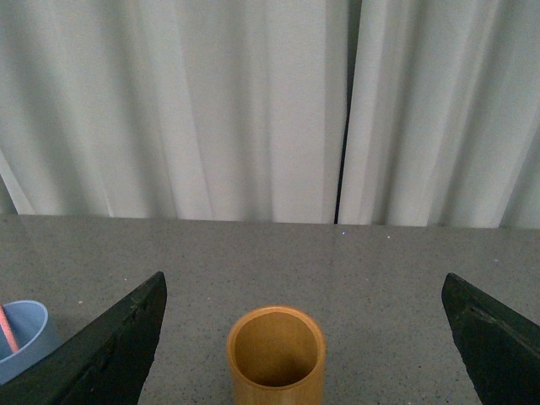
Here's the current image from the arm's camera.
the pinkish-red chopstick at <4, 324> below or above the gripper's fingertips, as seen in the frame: below
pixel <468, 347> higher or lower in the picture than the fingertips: lower
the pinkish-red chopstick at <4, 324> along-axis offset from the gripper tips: 6.0 inches
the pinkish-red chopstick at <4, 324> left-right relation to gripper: left
